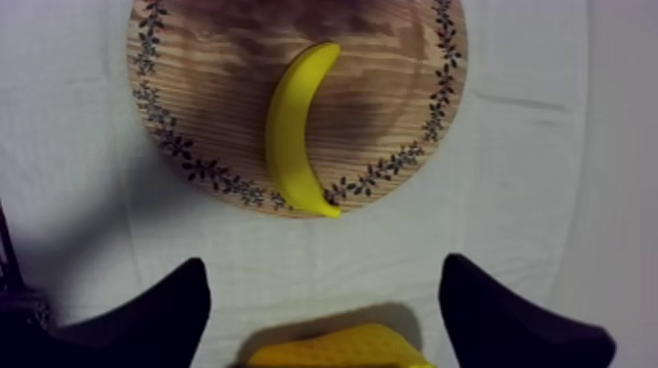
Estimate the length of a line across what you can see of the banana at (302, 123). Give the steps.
Actual size ≈ 12.5 cm
Edges: (302, 53), (303, 210)
Apparent size = √((303 - 302)² + (210 - 53)²) = 157 px
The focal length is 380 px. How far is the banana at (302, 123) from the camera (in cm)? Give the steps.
Distance = focal length · actual size / apparent size = 380 · 12.5 / 157 = 30.3 cm
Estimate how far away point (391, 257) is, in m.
0.385
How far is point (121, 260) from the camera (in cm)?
30.8
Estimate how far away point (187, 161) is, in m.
0.292
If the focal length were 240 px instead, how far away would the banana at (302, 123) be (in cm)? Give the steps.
Distance = focal length · actual size / apparent size = 240 · 12.5 / 157 = 19.1 cm
